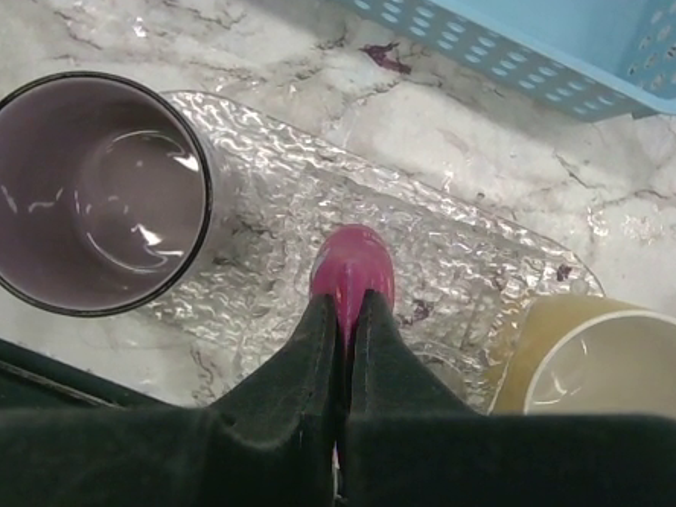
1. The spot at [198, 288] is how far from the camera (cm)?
About 31 centimeters.
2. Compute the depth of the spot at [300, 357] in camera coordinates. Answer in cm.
About 10 centimeters.
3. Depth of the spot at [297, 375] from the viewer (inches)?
About 4 inches.
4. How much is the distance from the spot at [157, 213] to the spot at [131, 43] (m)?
About 0.09 meters.
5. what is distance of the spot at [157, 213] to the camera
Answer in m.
About 0.30 meters.
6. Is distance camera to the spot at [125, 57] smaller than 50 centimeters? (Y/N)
Y.
